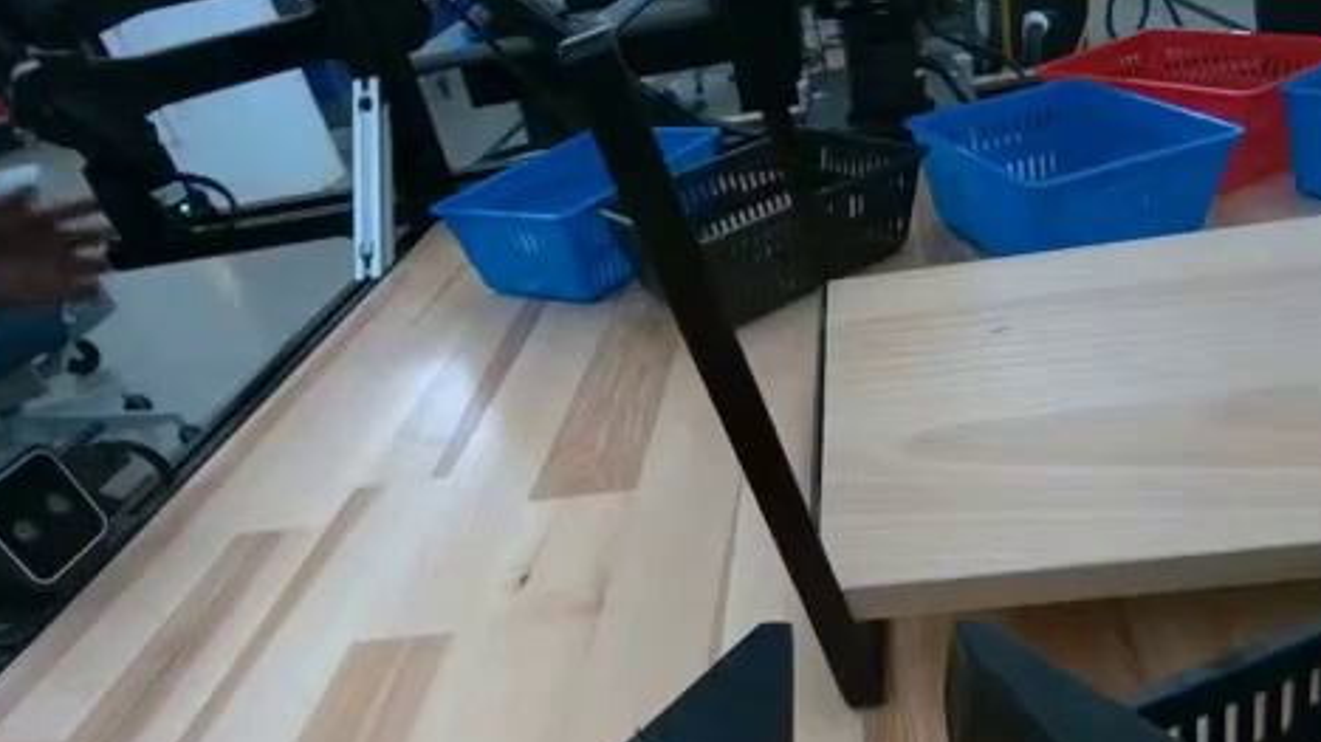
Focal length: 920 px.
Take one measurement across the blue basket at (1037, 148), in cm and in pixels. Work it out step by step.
Real span ≈ 15.5 cm
Edge pixels: (929, 182), (1234, 142)
Apparent span = √((1234 - 929)² + (182 - 142)²) = 308 px
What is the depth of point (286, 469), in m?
0.40
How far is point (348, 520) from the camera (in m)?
0.36
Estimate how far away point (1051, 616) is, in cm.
26.4
